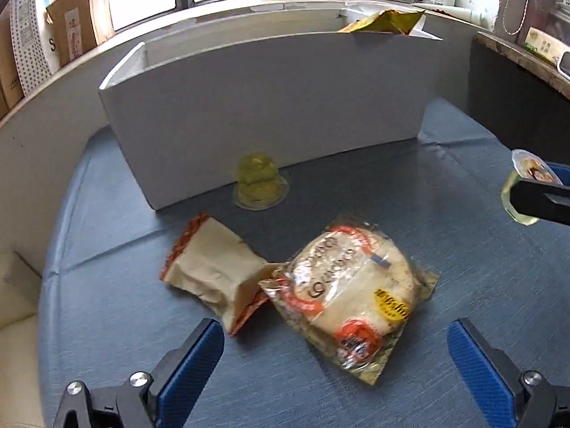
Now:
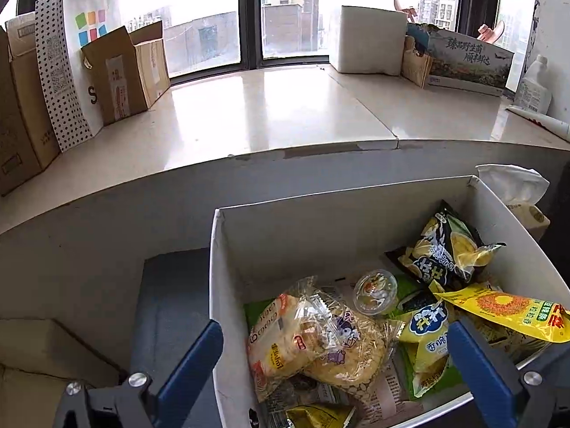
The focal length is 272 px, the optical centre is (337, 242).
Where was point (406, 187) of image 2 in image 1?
[282, 15]
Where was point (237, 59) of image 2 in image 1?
[172, 6]
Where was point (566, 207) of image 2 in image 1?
[488, 88]
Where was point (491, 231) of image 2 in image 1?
hidden
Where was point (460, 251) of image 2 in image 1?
hidden
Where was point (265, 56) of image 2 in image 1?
out of view
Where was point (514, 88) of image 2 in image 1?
out of view
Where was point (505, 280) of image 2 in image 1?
hidden
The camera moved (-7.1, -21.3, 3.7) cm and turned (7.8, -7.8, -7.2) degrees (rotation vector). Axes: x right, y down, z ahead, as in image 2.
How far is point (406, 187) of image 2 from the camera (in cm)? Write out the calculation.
In image 1: (282, 15)
Lens distortion: too large to triangulate
Estimated depth ≈ 27.2 cm
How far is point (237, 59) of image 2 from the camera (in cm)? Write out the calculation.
In image 1: (172, 6)
Lens distortion: too large to triangulate
Estimated depth ≈ 62.6 cm
